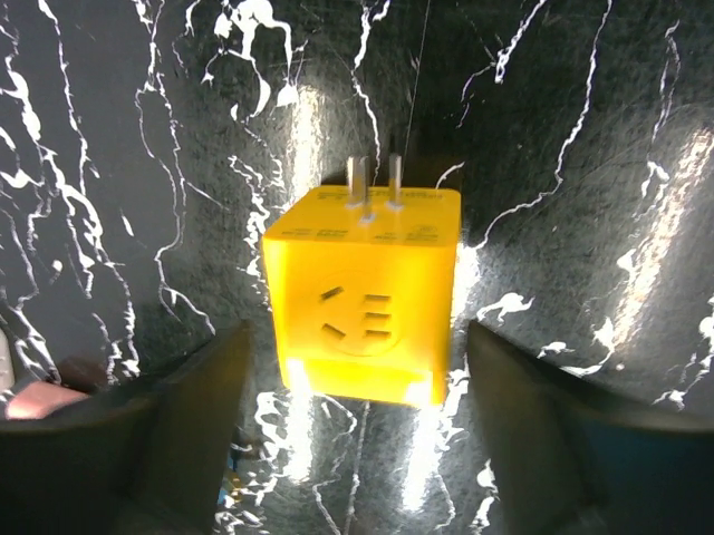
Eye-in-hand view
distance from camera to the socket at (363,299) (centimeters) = 13.0
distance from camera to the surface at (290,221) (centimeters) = 14.3
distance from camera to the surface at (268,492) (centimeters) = 29.0
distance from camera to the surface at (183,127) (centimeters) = 18.6
